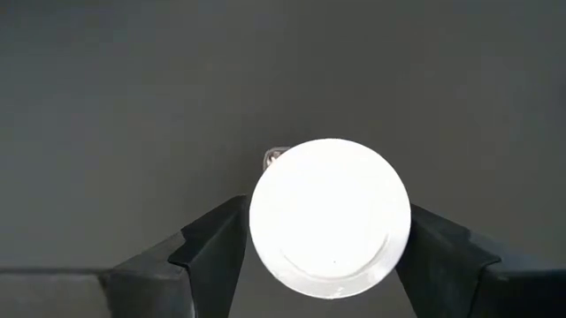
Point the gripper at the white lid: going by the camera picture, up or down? up
